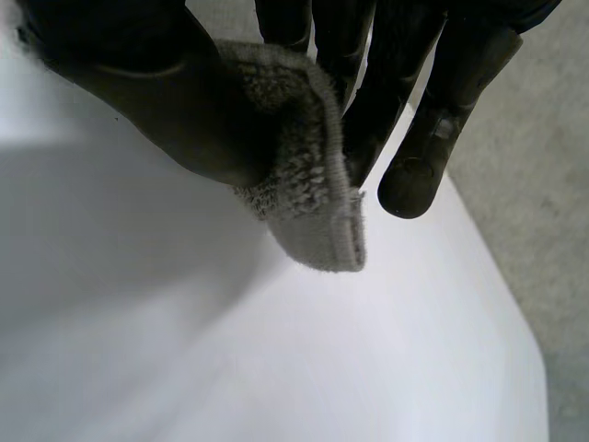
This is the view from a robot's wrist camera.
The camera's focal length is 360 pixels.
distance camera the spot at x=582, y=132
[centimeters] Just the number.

50.0

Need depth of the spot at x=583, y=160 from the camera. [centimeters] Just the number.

50.7

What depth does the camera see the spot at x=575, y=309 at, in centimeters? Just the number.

56.3

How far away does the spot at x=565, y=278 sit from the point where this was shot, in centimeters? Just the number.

55.8

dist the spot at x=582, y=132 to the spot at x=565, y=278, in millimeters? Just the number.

223

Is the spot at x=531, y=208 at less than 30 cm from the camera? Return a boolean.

False

